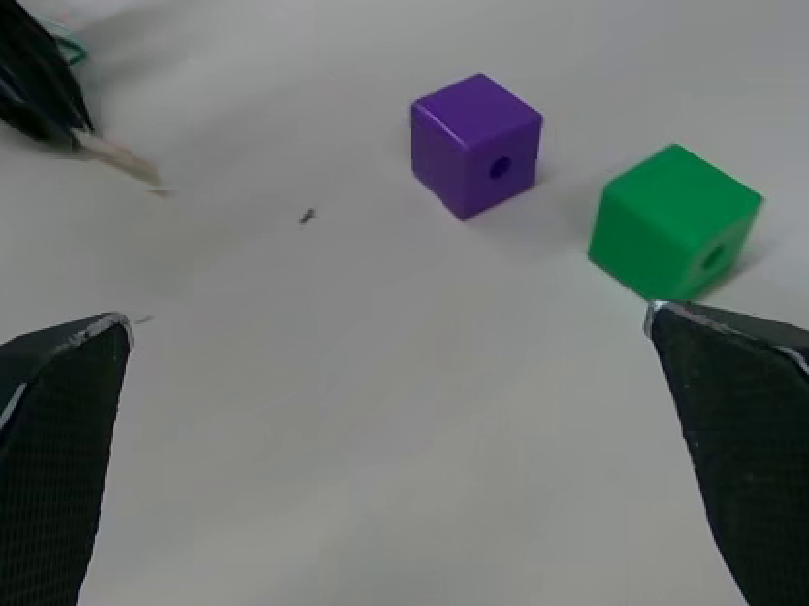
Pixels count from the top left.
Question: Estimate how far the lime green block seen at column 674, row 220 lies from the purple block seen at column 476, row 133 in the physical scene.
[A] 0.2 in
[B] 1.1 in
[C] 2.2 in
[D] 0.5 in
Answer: C

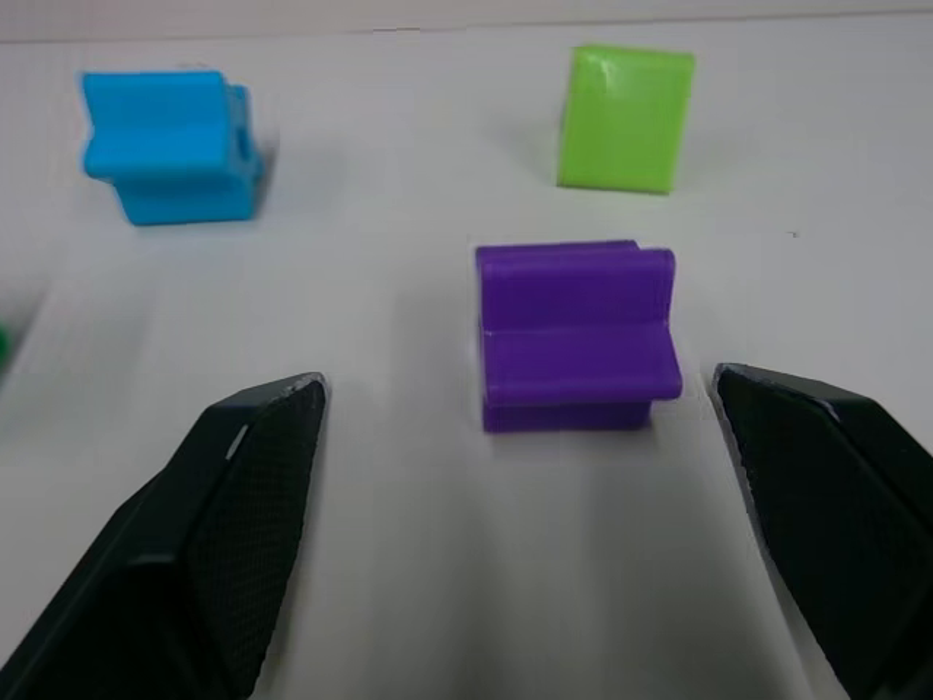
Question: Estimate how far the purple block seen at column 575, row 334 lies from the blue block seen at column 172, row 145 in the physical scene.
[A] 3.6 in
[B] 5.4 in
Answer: A

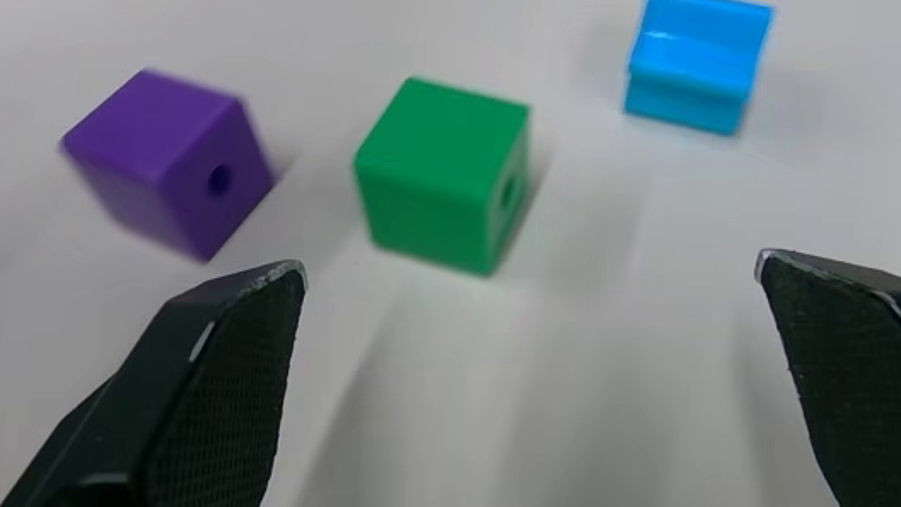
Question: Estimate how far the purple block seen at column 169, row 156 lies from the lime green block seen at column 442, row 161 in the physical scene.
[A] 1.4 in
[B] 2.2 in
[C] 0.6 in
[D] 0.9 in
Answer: B

